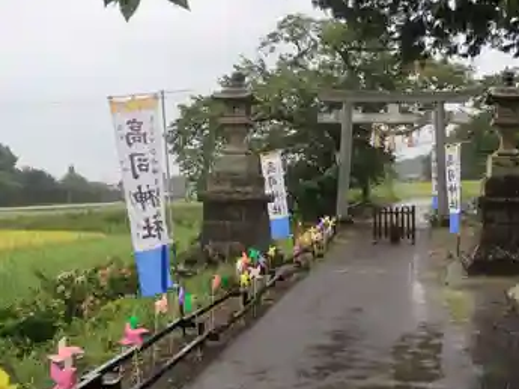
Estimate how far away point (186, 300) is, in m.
10.188
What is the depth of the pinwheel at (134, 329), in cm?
739.8
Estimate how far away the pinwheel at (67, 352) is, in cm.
597.3
